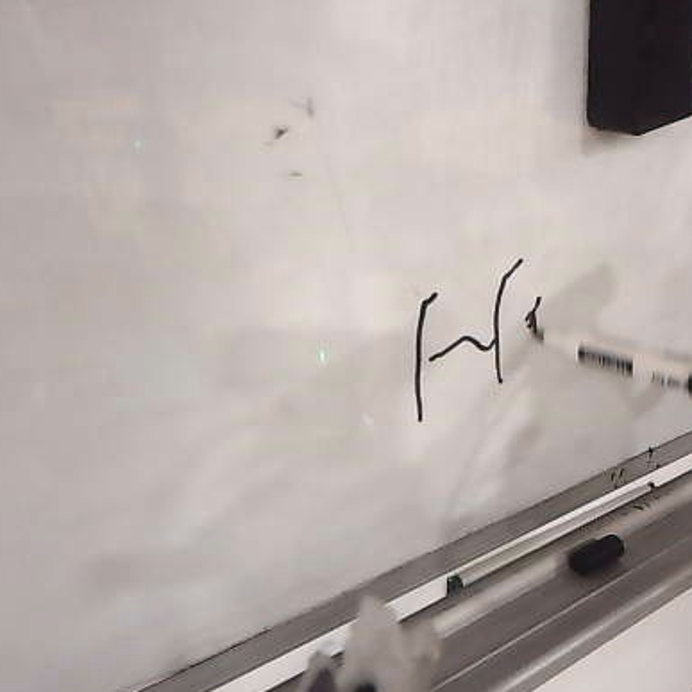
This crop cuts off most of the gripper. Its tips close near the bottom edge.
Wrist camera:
**The marker at (619, 363) sideways from the fingers: how far (cm)? No need to be exact.**
With respect to the gripper tips, the lateral displacement of the marker at (619, 363) is 11 centimeters right.

**Does the whiteboard tray at (673, 540) lie on the left-hand or right-hand side of the gripper?**
To bring the tool in line with the whiteboard tray at (673, 540), nudge it right.

**Calculate the tool-frame translation, excluding approach, that aligns the gripper with the black eraser at (648, 29). [cm] No need to be exact.**
Along its own axes, the gripper should go toward the black eraser at (648, 29) by 11 centimeters right and 15 centimeters up.

**What advance is still needed to bring the fingertips level with the black eraser at (648, 29) (cm)? No need to be exact.**
The along-axis distance from the fingertips to the black eraser at (648, 29) works out to 22 centimeters.

**Still short of the whiteboard tray at (673, 540) after the jaws advance 11 centimeters straight ahead?**
yes

**Along the tool's pointing axis, how far past the tip is the marker at (619, 363) (cm)? No need to be exact.**
Moving straight along its axis, the tool tip reaches the level of the marker at (619, 363) after 20 centimeters.

